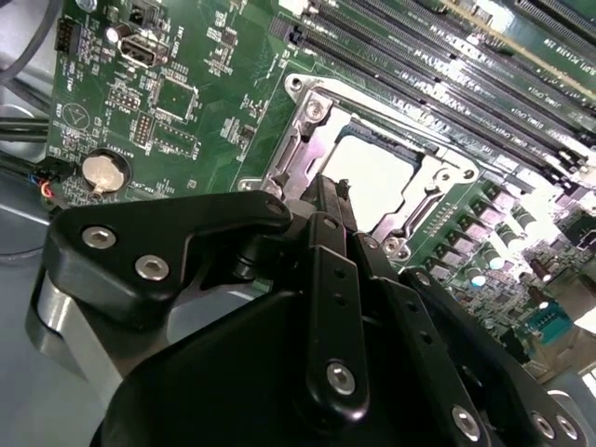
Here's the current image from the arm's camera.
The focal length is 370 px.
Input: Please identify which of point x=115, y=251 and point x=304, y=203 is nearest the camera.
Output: Point x=115, y=251
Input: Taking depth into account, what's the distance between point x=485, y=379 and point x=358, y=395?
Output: 4.8cm
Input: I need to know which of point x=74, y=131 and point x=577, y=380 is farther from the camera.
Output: Point x=577, y=380
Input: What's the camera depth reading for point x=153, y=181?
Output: 18.7cm
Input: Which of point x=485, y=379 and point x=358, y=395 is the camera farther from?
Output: Point x=485, y=379
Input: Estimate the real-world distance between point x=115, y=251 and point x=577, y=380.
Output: 25.0cm
